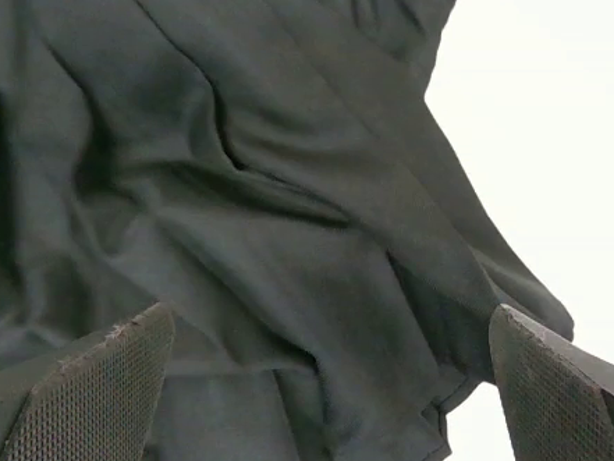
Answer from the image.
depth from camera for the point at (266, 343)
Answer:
9.3 inches
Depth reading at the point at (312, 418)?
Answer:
10.0 inches
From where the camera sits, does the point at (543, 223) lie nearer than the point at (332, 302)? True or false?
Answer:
False
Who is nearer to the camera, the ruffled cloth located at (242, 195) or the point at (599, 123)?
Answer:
The ruffled cloth located at (242, 195)
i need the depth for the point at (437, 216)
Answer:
9.3 inches
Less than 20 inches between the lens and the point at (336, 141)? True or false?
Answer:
True
